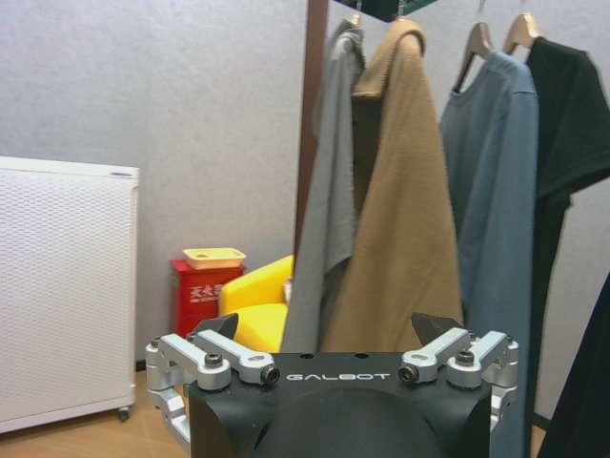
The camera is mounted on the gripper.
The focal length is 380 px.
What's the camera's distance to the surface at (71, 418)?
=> Measured from the camera, the surface at (71, 418) is 130.9 centimetres away.
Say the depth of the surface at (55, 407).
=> The surface at (55, 407) is at a depth of 123.9 centimetres.
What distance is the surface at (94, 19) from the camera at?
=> In camera coordinates, the surface at (94, 19) has a depth of 125.3 centimetres.
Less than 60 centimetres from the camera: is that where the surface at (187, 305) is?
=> no
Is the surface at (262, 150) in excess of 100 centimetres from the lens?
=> yes
